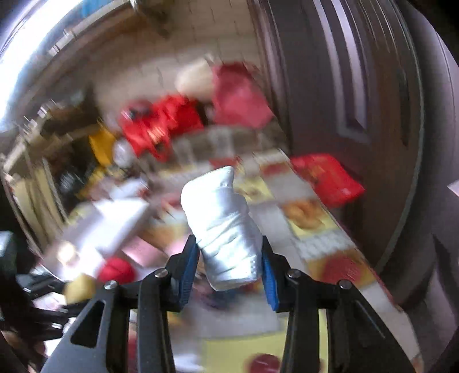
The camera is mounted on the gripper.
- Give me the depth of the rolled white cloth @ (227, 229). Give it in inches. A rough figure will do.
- Around 4 inches.
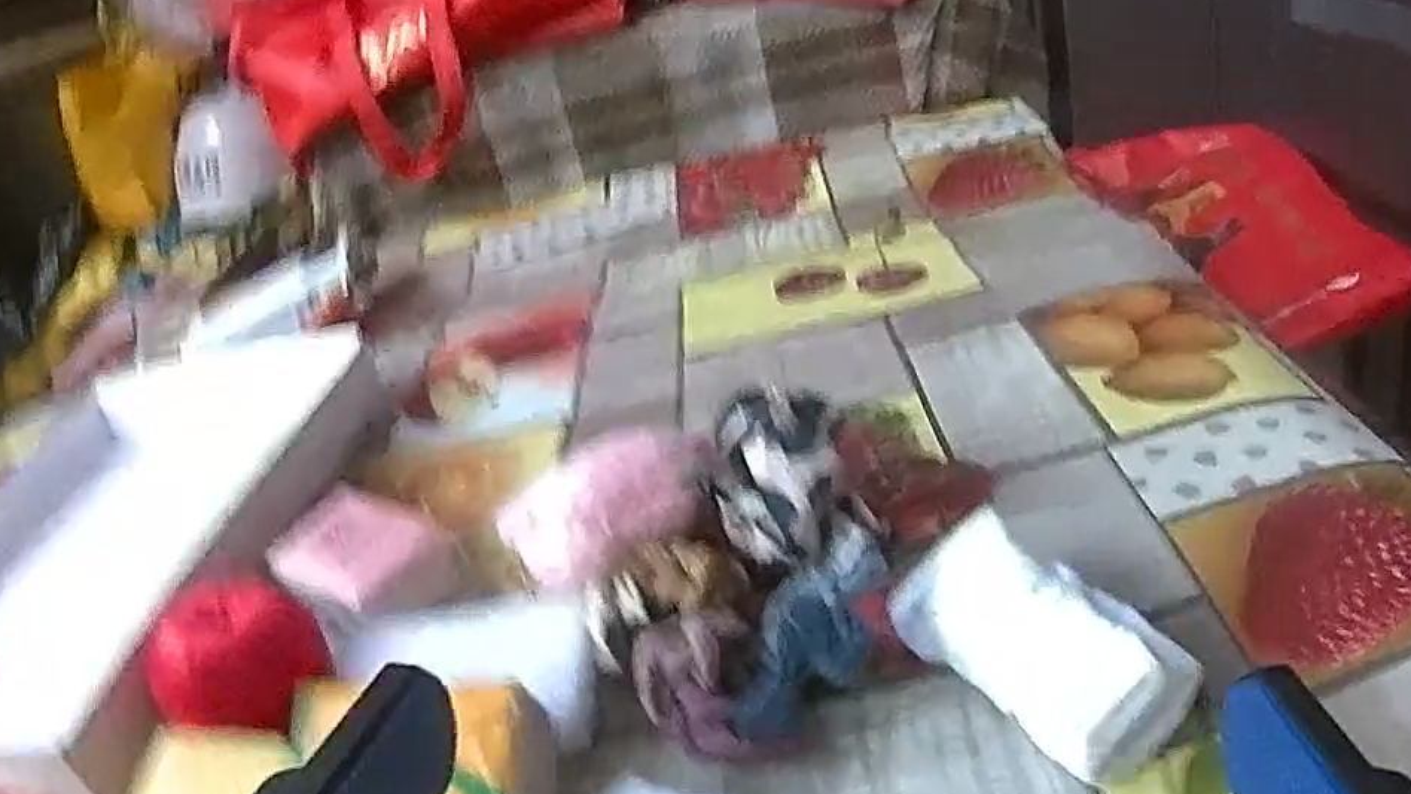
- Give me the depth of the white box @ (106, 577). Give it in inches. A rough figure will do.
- Around 14 inches.
